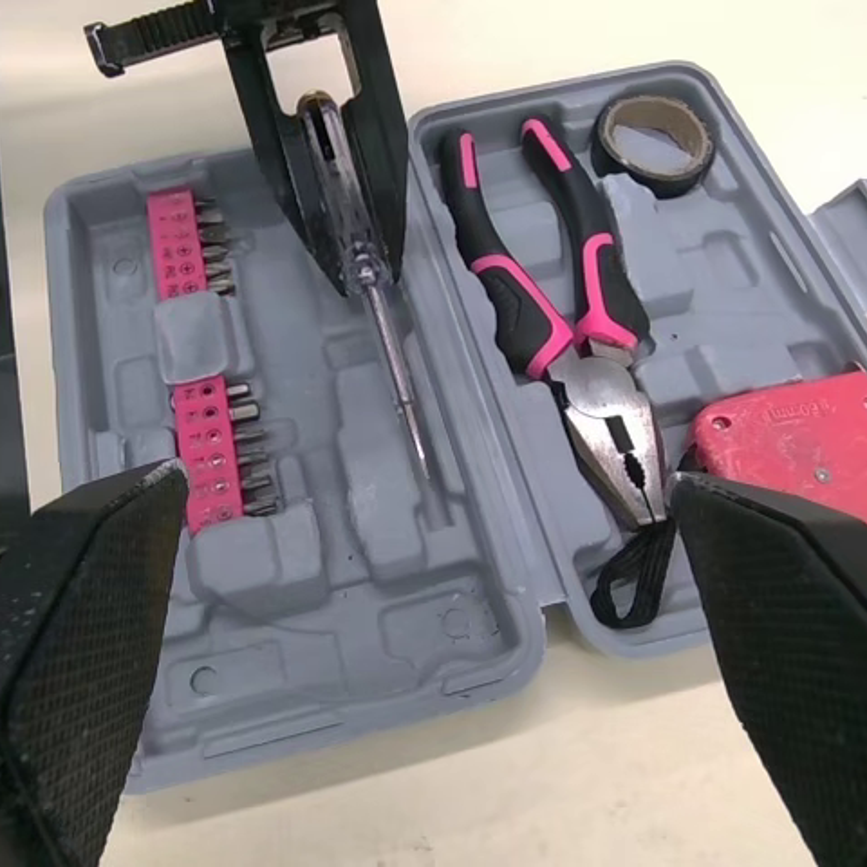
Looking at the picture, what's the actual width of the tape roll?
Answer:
roughly 4.2 centimetres
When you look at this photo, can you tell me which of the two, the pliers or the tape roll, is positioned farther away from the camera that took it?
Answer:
the tape roll
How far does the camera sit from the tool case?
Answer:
roughly 19.5 centimetres
